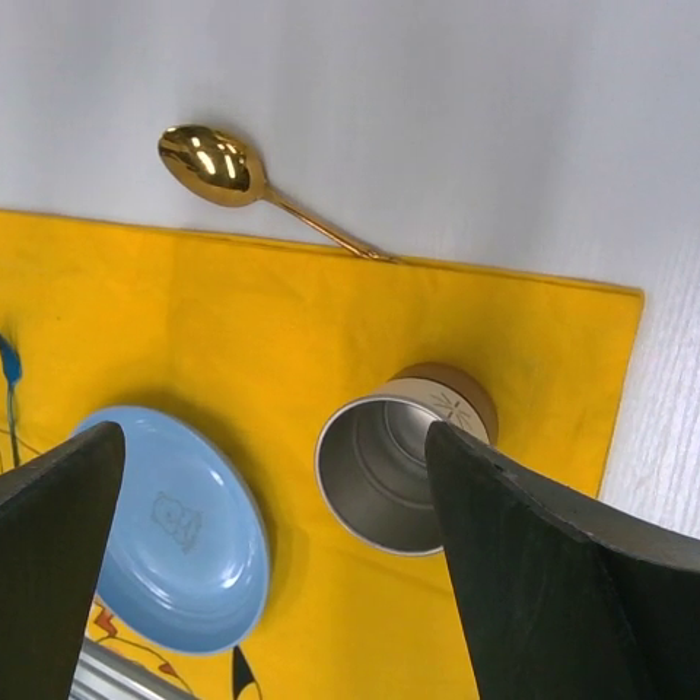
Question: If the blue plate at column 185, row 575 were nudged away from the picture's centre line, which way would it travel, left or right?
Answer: left

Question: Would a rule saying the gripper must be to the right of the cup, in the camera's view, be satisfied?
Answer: no

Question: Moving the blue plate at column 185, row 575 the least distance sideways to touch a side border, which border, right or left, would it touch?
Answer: left

